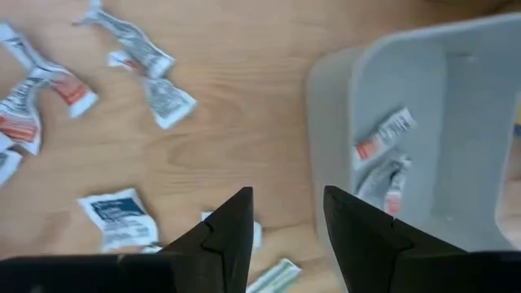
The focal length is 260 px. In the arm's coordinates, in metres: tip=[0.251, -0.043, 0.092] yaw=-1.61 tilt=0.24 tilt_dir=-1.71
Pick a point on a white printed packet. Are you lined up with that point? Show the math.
White printed packet: at (172, 104)
Going straight down, the gripper lands at: (245, 128)
Error right in the picture ≈ -0.050 m
Error up in the picture ≈ 0.021 m
Picture right, in the arm's axes = (cos(yaw), sin(yaw)) = (cos(-1.61), sin(-1.61)) = (-0.039, -0.999)
Picture up, in the arm's axes = (-sin(yaw), cos(yaw)) = (0.999, -0.039)
Move = error right × picture right + error up × picture up = -0.050 × (-0.039, -0.999) + 0.021 × (0.999, -0.039) = (0.023, 0.049) m
Target = tip + move = (0.251, -0.043) + (0.023, 0.049) = (0.274, 0.006) m
Distance to move = √(0.023² + 0.049²) = 0.054 m
Lined up (within 0.02 m)? 0.054 ≥ 0.02, so no
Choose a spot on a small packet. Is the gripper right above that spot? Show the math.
Small packet: at (369, 150)
Going straight down, the gripper lands at: (245, 128)
Error right in the picture ≈ 0.104 m
Error up in the picture ≈ -0.026 m
Picture right, in the arm's axes = (cos(yaw), sin(yaw)) = (cos(-1.61), sin(-1.61)) = (-0.039, -0.999)
Picture up, in the arm's axes = (-sin(yaw), cos(yaw)) = (0.999, -0.039)
Move = error right × picture right + error up × picture up = 0.104 × (-0.039, -0.999) + (-0.026) × (0.999, -0.039) = (-0.030, -0.103) m
Target = tip + move = (0.251, -0.043) + (-0.030, -0.103) = (0.221, -0.146) m
Distance to move = √((-0.030)² + (-0.103)²) = 0.107 m
Lined up (within 0.02 m)? 0.107 ≥ 0.02, so no
